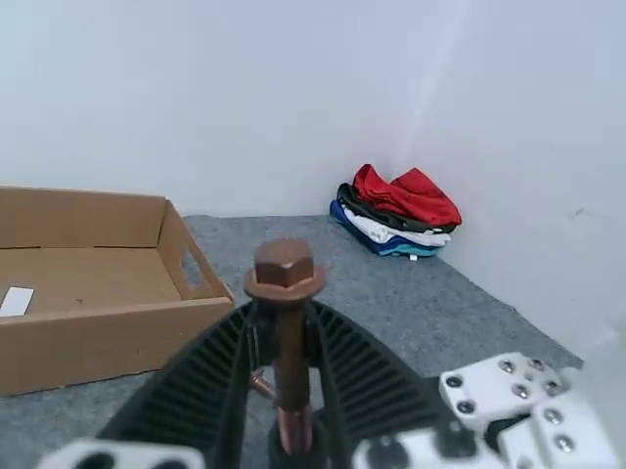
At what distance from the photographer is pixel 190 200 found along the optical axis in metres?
0.608

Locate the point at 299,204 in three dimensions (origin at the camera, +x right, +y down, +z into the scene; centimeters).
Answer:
(-2.0, -5.1, 75.1)

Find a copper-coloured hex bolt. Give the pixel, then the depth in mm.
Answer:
(285, 269), 110 mm

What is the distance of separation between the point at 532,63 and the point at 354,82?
264 millimetres

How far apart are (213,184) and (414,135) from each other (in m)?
0.415

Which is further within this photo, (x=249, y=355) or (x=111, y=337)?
(x=111, y=337)

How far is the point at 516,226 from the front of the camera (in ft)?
2.275

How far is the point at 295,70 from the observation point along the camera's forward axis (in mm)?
608

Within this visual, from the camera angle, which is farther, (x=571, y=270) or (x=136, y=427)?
(x=571, y=270)

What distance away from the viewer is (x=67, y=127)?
46.8 centimetres

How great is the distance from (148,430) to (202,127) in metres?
0.526

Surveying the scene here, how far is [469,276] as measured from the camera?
0.763 metres

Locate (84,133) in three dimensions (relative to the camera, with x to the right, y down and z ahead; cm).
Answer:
(-24.7, -11.0, 48.2)

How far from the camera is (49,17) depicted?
0.409 metres

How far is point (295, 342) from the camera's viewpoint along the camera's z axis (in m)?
0.117

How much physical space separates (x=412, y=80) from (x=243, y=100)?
1.092 ft

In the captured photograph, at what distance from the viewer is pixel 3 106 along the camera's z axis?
42.3 centimetres

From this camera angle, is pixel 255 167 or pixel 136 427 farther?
pixel 255 167
